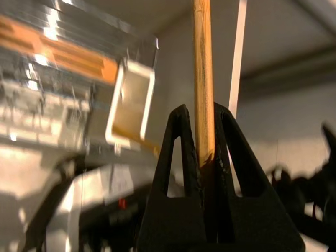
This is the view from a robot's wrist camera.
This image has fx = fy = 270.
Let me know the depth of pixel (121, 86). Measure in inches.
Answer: 21.9 in
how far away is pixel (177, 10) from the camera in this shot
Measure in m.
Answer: 0.605 m
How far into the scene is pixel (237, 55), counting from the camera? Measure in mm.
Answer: 431 mm
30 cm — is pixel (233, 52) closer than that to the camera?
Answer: No
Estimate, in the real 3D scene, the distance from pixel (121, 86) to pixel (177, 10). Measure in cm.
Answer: 21.5 cm
